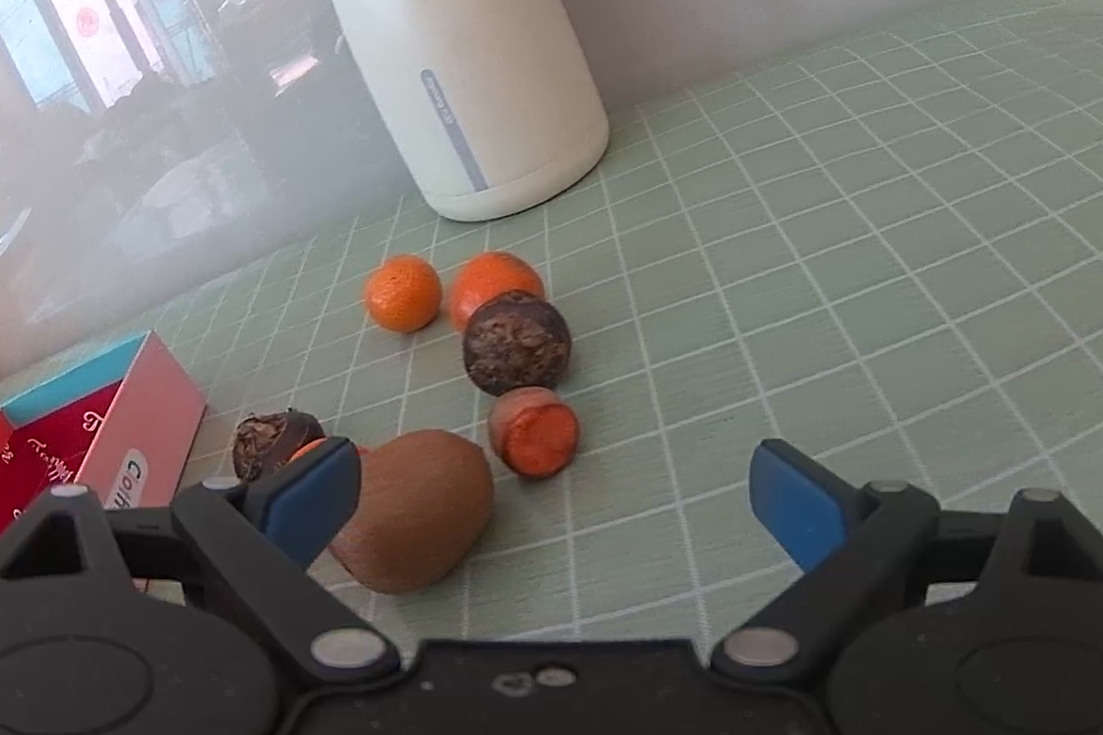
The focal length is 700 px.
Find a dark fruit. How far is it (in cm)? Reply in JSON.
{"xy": [518, 342], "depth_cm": 26.5}
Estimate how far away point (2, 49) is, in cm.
45.9
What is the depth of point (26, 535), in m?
0.066
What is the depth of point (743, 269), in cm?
29.6
